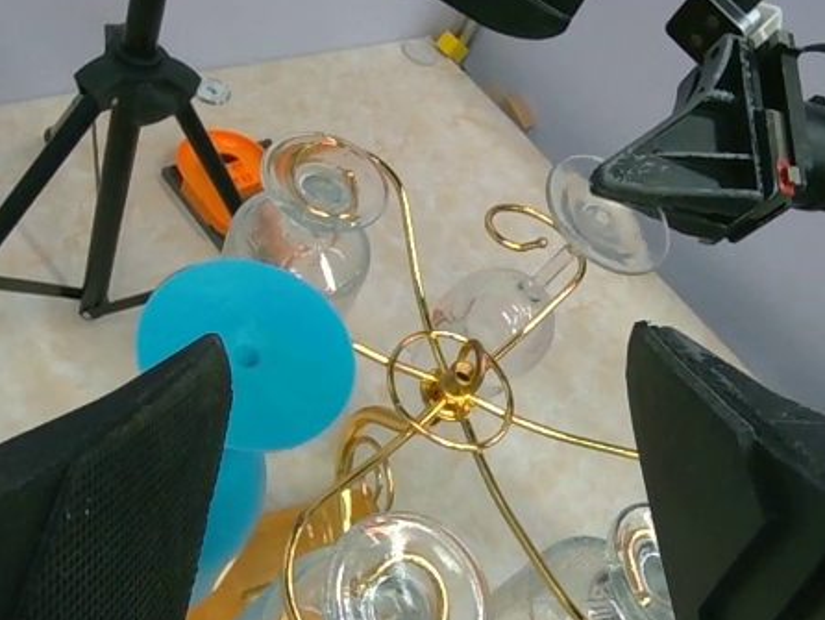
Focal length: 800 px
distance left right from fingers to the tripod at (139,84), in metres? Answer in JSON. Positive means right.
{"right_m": -0.168}

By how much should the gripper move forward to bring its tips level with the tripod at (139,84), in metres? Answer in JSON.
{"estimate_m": 0.273}

